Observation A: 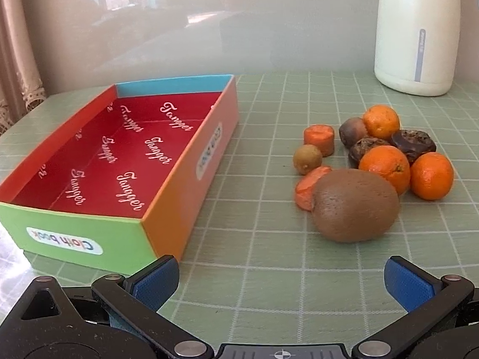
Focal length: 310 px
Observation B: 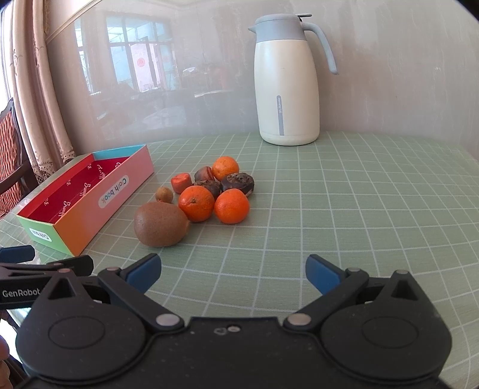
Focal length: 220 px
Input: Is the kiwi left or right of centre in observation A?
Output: Right
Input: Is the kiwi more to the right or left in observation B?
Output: Left
